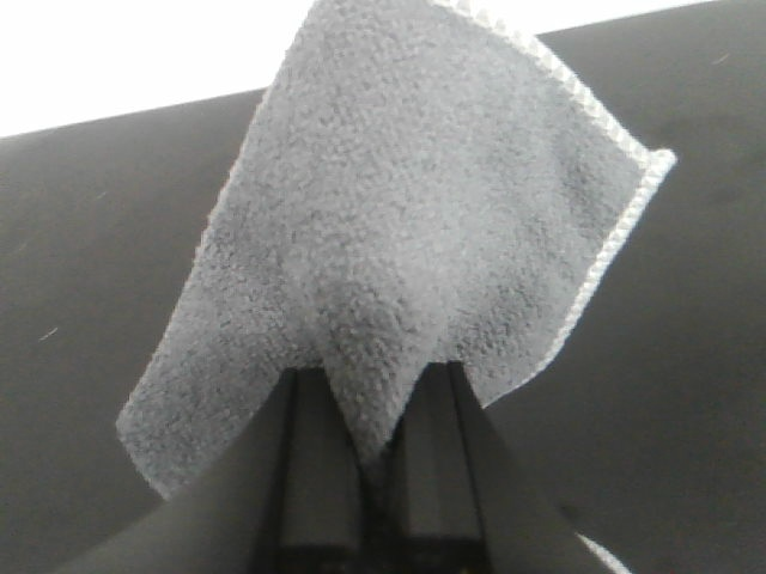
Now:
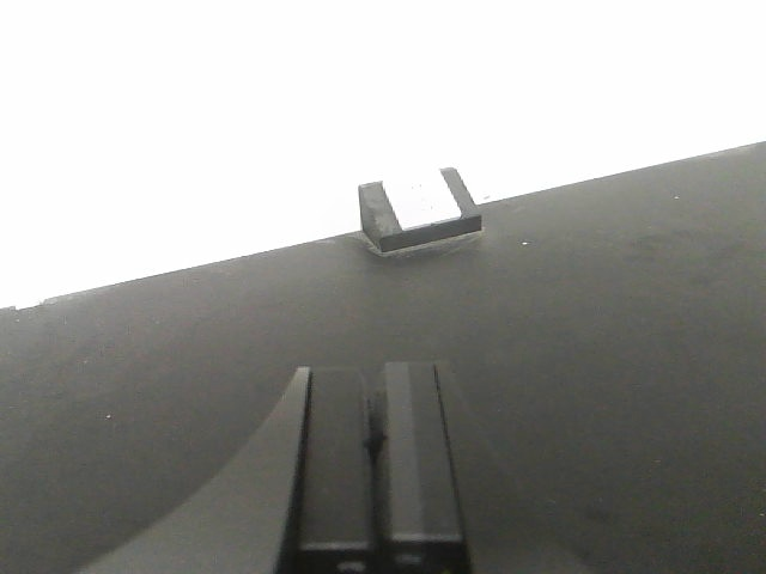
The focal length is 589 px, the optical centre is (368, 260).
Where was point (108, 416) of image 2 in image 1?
[52, 329]
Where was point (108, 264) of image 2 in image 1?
[39, 104]
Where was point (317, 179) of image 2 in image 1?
[294, 7]
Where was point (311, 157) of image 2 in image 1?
out of view
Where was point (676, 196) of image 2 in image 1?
[721, 58]
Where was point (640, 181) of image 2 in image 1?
[684, 26]
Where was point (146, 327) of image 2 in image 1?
[91, 200]
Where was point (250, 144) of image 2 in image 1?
out of view
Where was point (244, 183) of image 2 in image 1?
[201, 9]
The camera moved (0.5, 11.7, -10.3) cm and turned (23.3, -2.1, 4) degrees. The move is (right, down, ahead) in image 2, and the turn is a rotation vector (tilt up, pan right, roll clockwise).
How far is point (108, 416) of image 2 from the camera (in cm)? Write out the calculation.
In image 1: (52, 329)
Lens distortion: small
Without the rotation = (52, 329) rotated by (-23.3, 2.1, -4) degrees = (49, 621)
Parallax in y = 621 − 416 = 205 px
Pixels from centre = 621 − 260 = 361 px
Depth = (focal length × move down − pixels from centre × move ahead) ÷ parallax = (589 × 11.7 − 361 × (-10.3)) ÷ 205 = (6891.3 − (-3718.3)) ÷ 205 = 10609.6 ÷ 205 = 51.8 cm
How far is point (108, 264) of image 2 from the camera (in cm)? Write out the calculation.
In image 1: (39, 104)
Lens distortion: small
Without the rotation = (39, 104) rotated by (-23.3, 2.1, -4) degrees = (70, 370)
Parallax in y = 370 − 264 = 106 px
Pixels from centre = 370 − 260 = 110 px
Depth = (focal length × move down − pixels from centre × move ahead) ÷ parallax = (589 × 11.7 − 110 × (-10.3)) ÷ 106 = (6891.3 − (-1133)) ÷ 106 = 8024.3 ÷ 106 = 75.7 cm
